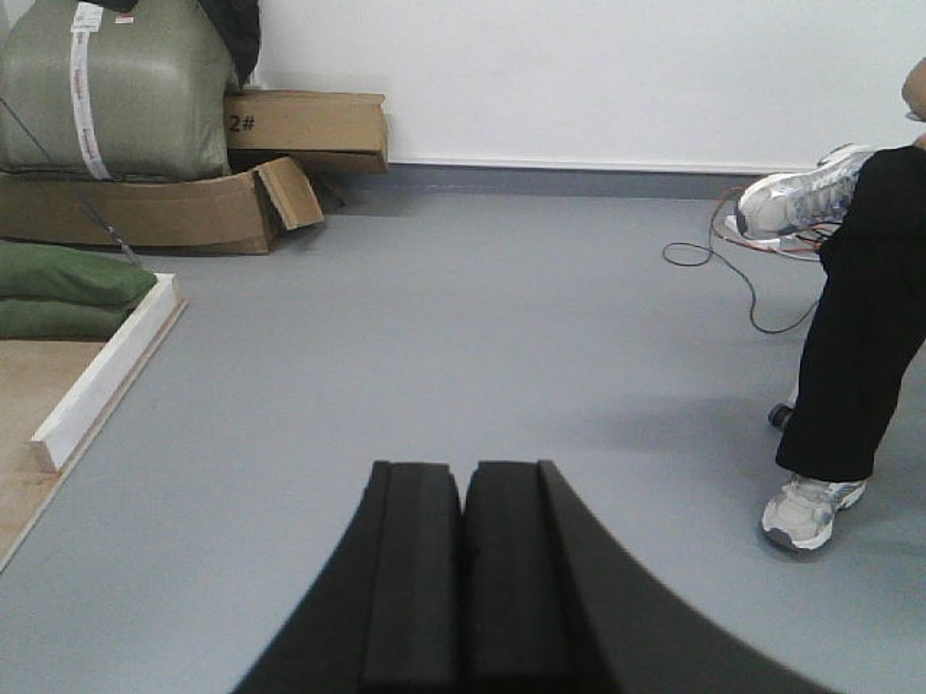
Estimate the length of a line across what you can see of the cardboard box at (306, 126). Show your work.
Actual size ≈ 25.2 cm
Edges: (305, 169), (308, 91)
Size in the image = √((308 - 305)² + (169 - 91)²) = 78 px
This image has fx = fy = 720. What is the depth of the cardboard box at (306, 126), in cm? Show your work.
Depth = focal length × actual size / size in the image = 720 × 25.2 / 78 = 232.6 cm
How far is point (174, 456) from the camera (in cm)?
146.4
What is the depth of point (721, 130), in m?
2.53
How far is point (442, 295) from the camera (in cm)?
204.4
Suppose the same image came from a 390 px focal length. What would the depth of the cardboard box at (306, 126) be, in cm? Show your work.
Depth = focal length × actual size / size in the image = 390 × 25.2 / 78 = 126.0 cm
